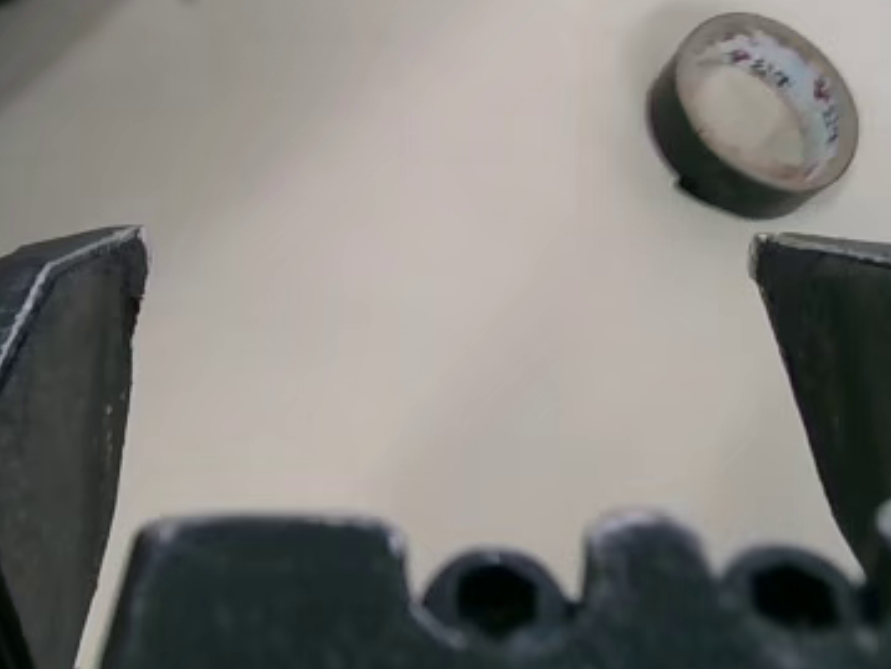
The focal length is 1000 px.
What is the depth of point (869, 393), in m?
0.083
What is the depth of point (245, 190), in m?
0.232
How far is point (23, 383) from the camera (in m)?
0.067
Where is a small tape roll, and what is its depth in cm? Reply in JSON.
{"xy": [752, 111], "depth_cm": 26.4}
